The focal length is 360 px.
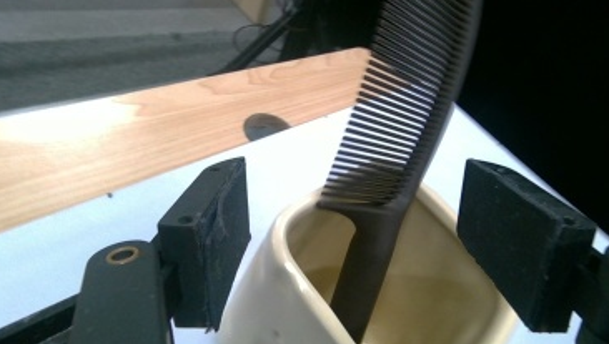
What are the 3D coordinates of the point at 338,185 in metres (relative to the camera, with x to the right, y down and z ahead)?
(0.013, 0.005, 0.137)

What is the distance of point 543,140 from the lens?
95.3 cm

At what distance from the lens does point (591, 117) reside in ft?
2.813

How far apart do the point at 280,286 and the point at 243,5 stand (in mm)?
1952

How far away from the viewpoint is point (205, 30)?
1.603 m

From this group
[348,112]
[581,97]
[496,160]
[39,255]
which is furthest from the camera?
[581,97]

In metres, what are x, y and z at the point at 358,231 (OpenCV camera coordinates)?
(0.021, 0.023, 0.138)

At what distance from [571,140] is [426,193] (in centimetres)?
98.7

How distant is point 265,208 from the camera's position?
0.261 meters

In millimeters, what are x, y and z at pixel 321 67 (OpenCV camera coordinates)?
(22, -129, 447)

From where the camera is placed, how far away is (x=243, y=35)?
1.685 m

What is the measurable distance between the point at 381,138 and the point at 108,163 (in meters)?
0.212

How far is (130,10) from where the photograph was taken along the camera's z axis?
4.954 ft

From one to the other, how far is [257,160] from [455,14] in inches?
7.36

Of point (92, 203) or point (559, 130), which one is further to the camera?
point (559, 130)

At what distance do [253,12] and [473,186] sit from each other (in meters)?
1.903

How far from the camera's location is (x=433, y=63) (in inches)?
5.22

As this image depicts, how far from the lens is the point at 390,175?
0.140 m

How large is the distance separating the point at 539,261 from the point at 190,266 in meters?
0.071

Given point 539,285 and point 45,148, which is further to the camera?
point 45,148

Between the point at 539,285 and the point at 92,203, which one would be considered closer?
the point at 539,285

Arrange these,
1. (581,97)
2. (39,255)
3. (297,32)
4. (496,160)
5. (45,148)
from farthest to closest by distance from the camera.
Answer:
1. (297,32)
2. (581,97)
3. (496,160)
4. (45,148)
5. (39,255)

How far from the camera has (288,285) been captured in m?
0.110
